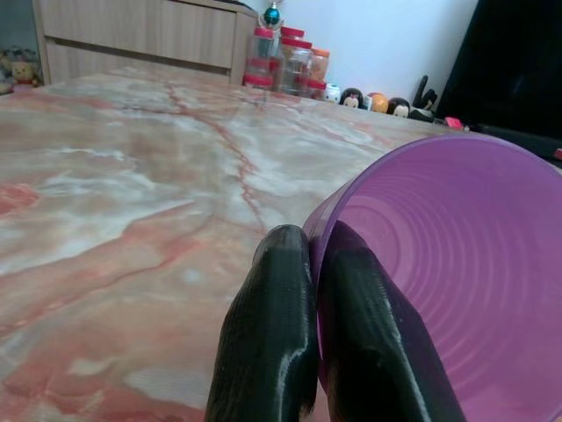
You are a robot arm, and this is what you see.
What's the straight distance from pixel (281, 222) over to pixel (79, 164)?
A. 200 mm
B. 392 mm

A

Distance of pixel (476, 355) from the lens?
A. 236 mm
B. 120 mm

B

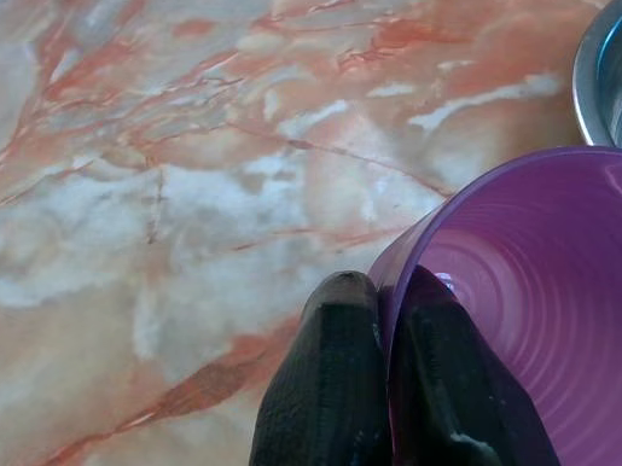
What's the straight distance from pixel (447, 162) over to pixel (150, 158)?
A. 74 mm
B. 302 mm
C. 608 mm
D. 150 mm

D

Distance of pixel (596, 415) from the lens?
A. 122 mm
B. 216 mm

A

